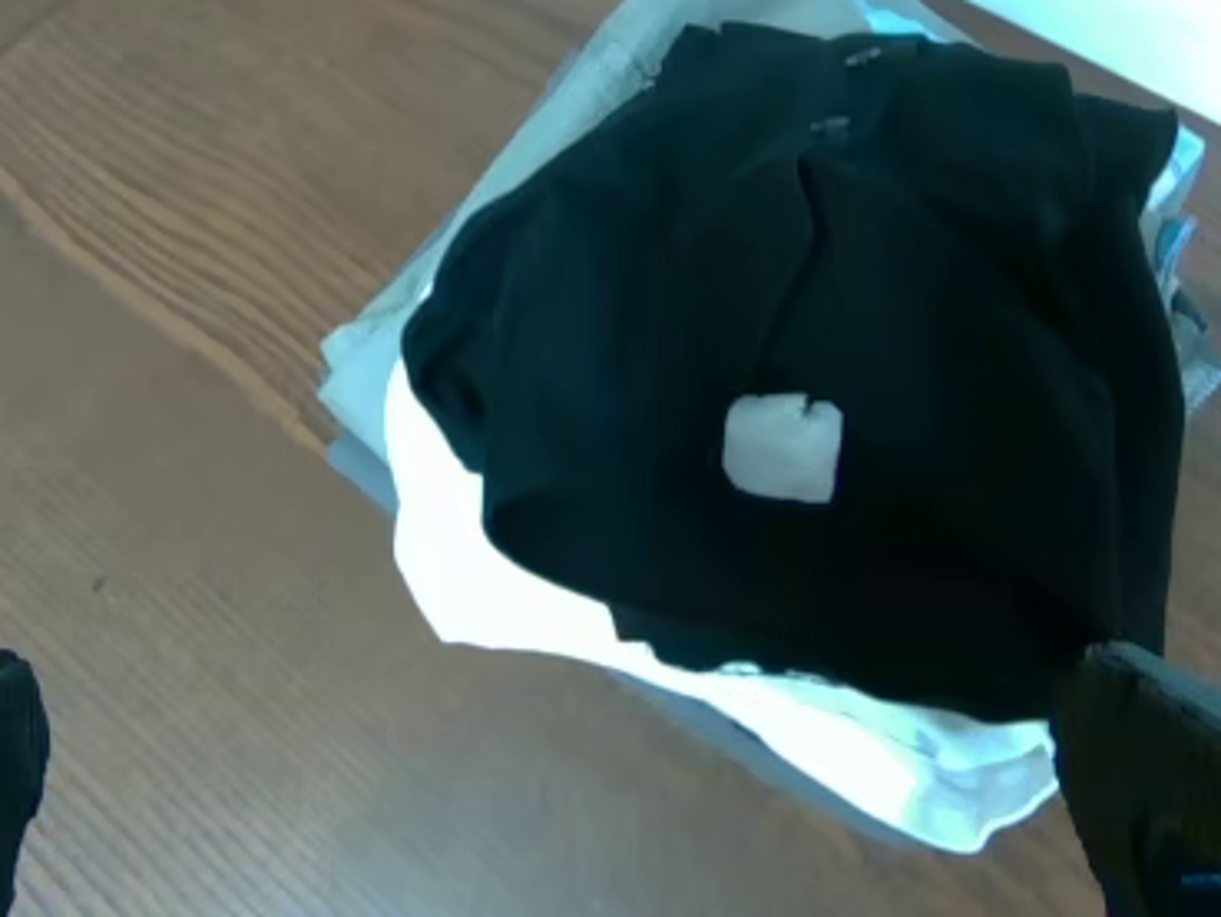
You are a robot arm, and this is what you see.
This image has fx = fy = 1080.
(1) Looking at the picture, what's the actual width of the black garment located at (828, 226)? (in millimeters) Leave out the unit.
Solution: 221
(2) How far is the white garment located at (948, 772) away from the black garment located at (828, 226)? (in millimeters) Leave out the unit.
Solution: 158
